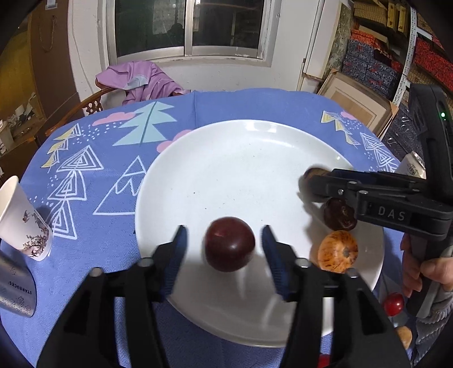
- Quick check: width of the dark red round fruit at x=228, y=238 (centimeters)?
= 3.4
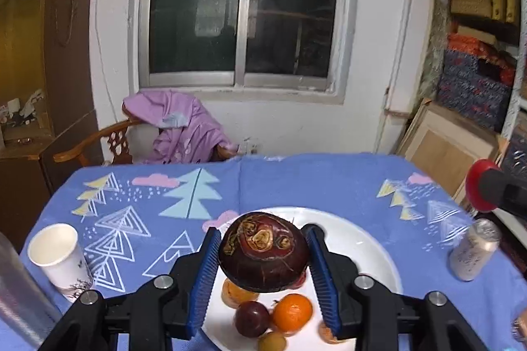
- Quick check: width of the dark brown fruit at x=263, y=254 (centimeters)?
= 3.7
